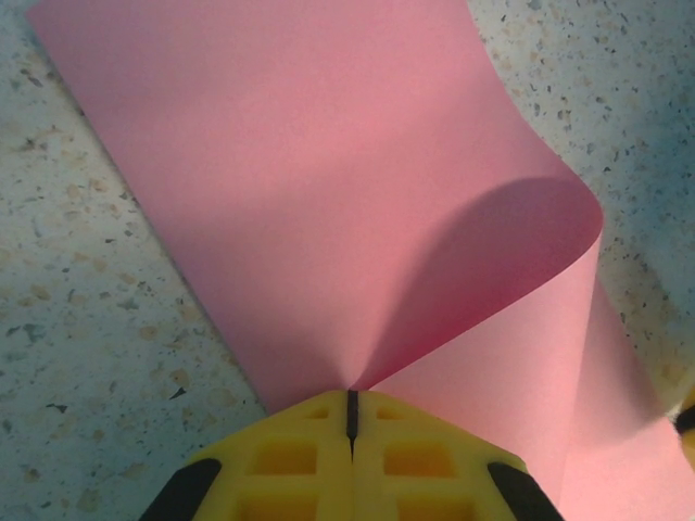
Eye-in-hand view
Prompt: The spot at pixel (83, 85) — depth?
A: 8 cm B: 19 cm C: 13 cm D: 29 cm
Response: A

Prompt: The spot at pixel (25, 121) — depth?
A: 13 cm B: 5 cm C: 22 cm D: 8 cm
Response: D

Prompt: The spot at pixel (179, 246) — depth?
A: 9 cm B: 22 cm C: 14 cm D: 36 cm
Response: A

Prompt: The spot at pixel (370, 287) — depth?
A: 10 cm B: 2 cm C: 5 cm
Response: A

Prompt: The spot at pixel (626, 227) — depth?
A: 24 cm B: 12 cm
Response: B

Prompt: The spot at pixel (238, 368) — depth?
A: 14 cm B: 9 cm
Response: B

